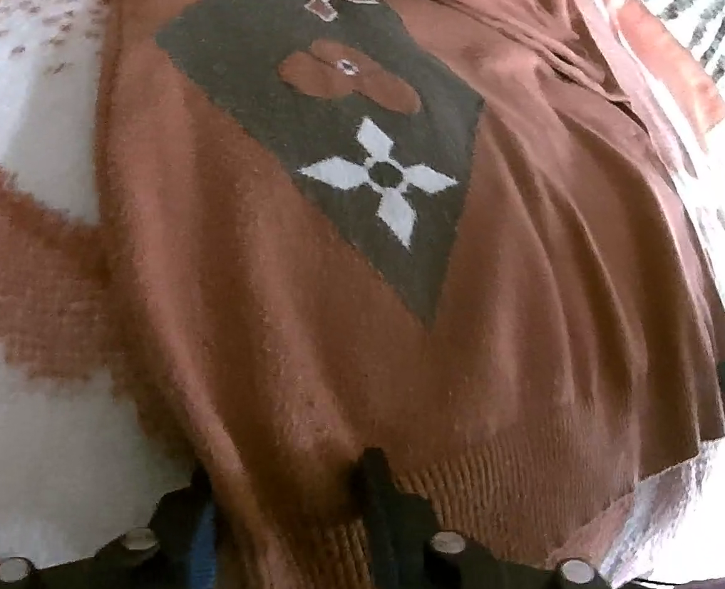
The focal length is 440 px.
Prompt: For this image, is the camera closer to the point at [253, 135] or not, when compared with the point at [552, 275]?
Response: Yes

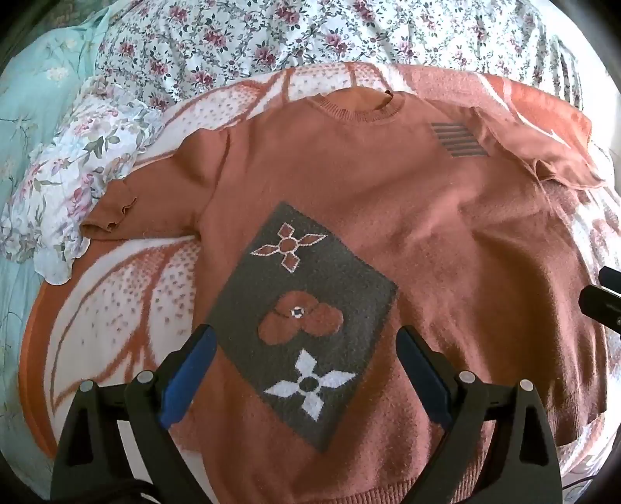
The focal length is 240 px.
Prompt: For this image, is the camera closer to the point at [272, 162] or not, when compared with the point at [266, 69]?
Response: Yes

